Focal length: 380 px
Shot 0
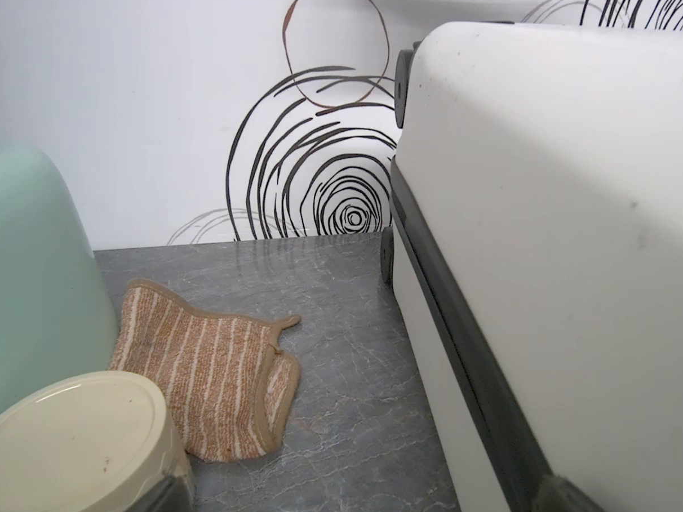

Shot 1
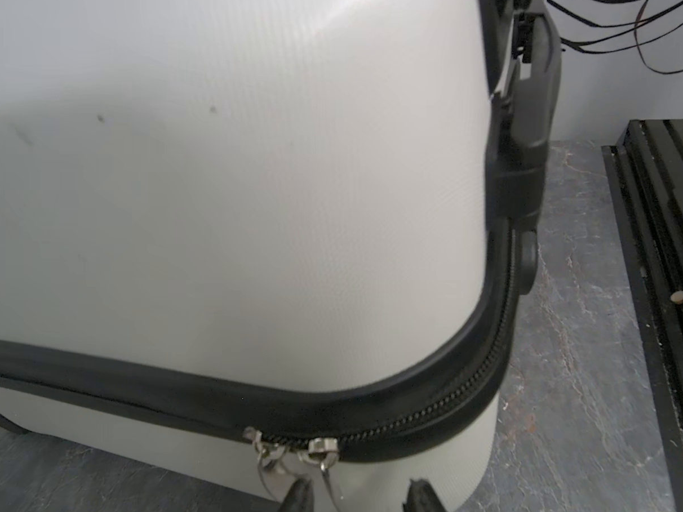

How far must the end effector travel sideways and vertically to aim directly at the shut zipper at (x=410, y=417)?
0.013 m right, 0.012 m up.
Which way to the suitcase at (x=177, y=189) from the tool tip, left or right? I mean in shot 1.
Left.
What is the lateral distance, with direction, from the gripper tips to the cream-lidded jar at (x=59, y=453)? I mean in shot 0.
0.134 m left.
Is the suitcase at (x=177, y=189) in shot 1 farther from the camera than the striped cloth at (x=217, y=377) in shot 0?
No.
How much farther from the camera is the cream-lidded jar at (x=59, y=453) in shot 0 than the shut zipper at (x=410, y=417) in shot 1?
0.061 m.
